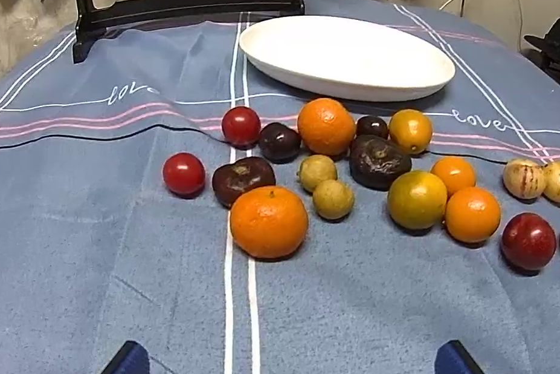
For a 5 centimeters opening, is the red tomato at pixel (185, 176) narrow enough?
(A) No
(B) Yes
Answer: (B) Yes
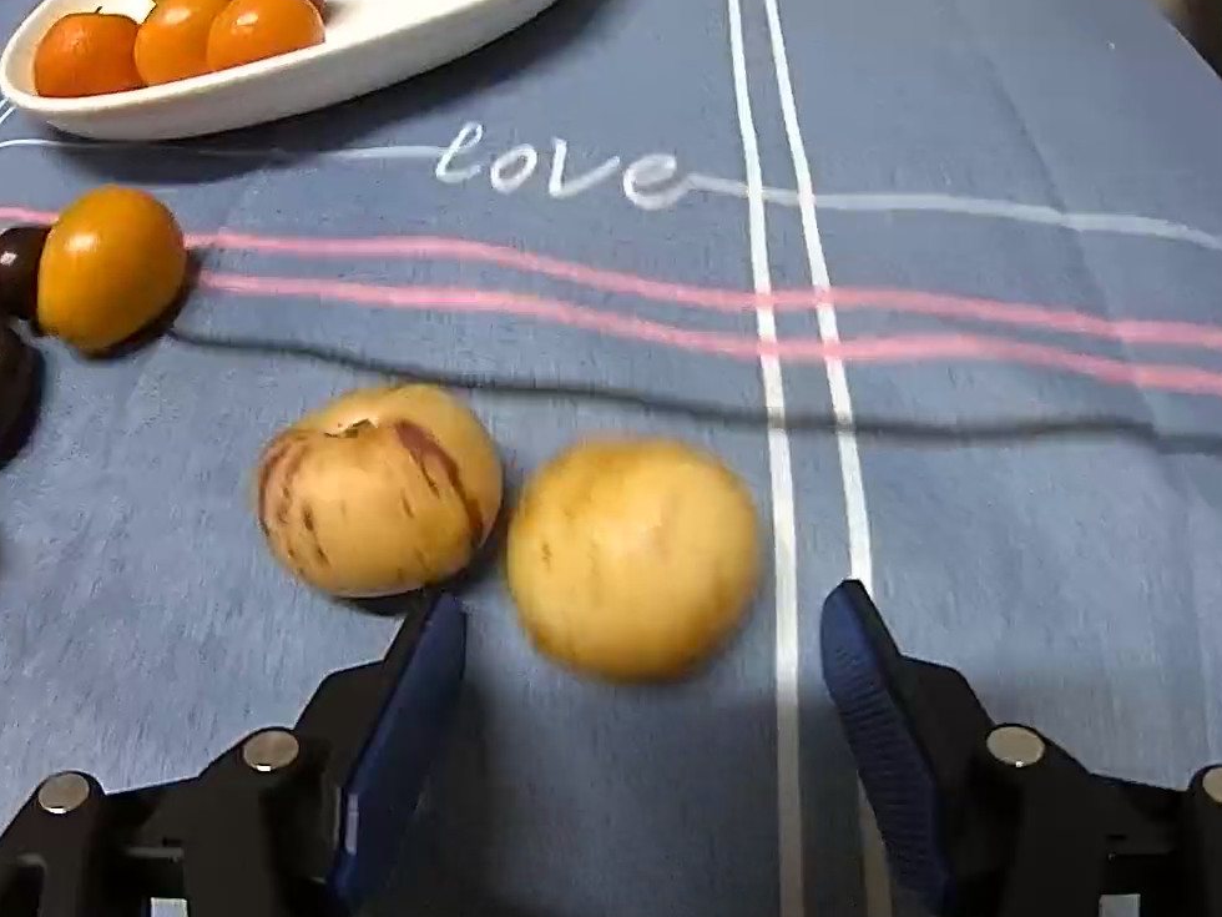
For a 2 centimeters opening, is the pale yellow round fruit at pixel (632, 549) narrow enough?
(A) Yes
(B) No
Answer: (B) No
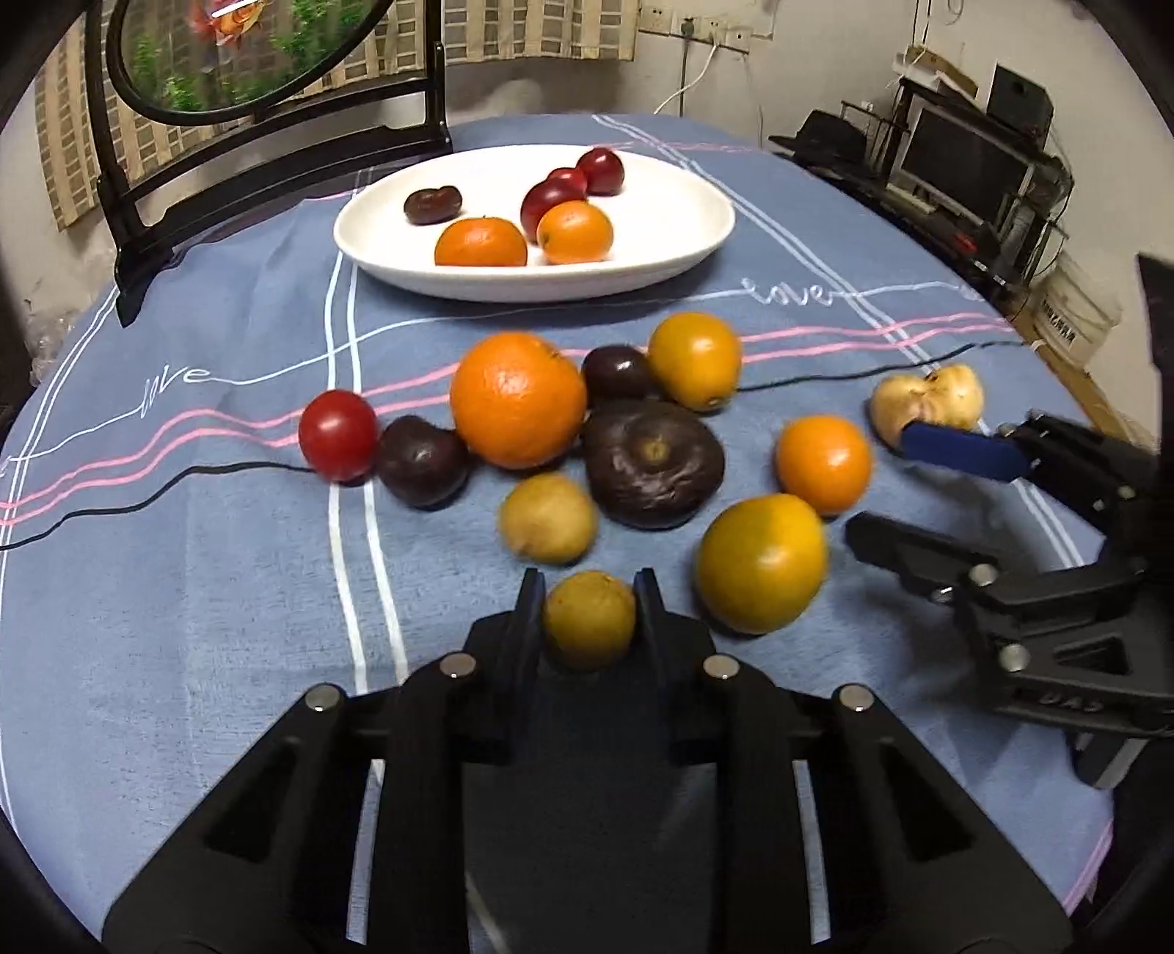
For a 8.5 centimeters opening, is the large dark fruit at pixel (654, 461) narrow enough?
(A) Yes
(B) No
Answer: (A) Yes
